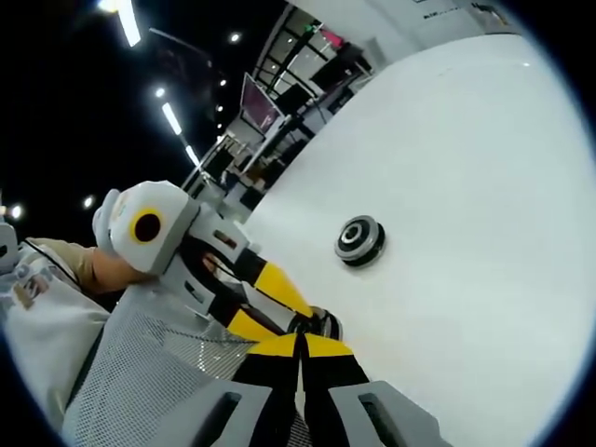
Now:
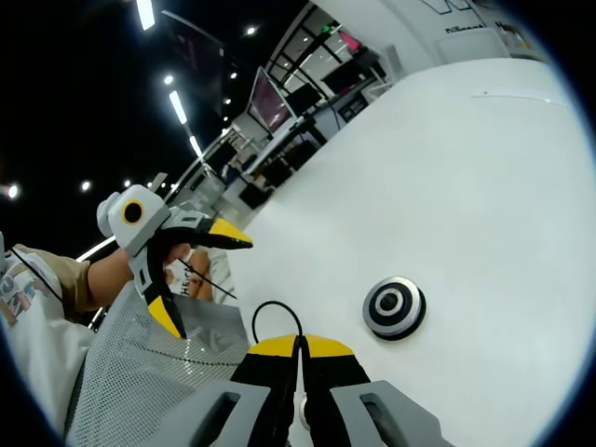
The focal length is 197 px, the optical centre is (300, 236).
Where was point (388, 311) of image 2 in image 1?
[351, 239]
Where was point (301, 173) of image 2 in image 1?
[292, 167]
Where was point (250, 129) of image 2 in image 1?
[245, 134]
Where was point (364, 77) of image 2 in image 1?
[350, 72]
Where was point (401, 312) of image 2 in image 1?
[361, 238]
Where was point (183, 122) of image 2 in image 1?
[178, 133]
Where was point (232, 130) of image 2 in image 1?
[227, 137]
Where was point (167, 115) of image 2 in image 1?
[161, 128]
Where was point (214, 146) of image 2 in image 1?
[211, 154]
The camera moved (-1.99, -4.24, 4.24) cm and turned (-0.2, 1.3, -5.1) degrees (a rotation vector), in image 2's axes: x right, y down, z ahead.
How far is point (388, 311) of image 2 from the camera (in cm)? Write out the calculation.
In image 1: (351, 239)
Lens distortion: too large to triangulate
Estimated depth ≈ 11.0 cm
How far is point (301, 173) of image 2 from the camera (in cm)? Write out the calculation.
In image 1: (292, 167)
Lens distortion: small
Corrected for the turn = (292, 167) rotated by (0.2, -1.3, 5.1) degrees = (294, 166)
Shift in x = 294 - 301 = -7 px, too small to triangulate
Estimated depth ≈ 52.1 cm
